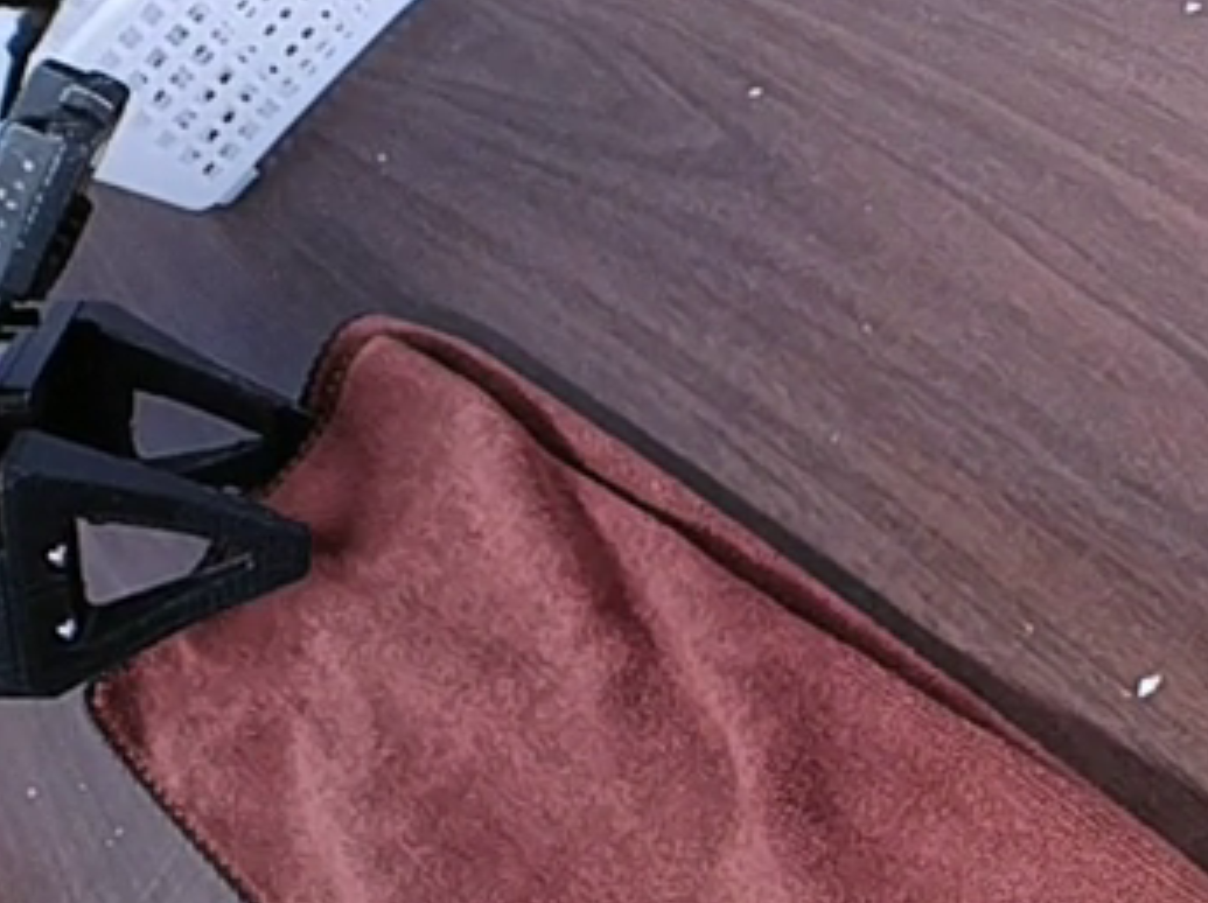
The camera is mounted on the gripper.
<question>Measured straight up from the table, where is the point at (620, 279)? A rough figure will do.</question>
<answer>0 cm</answer>
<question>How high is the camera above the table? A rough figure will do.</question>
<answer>22 cm</answer>
